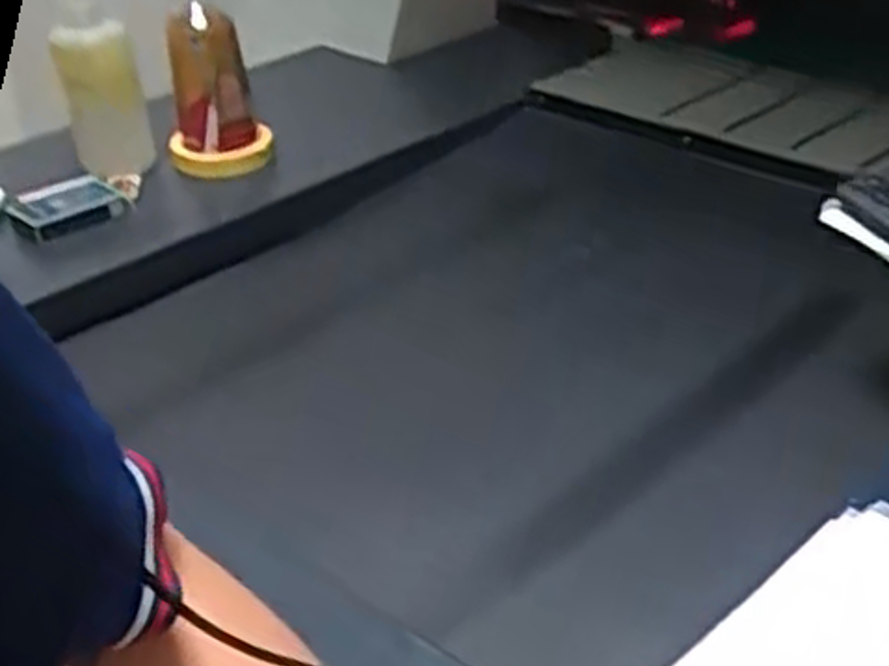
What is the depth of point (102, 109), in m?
1.144
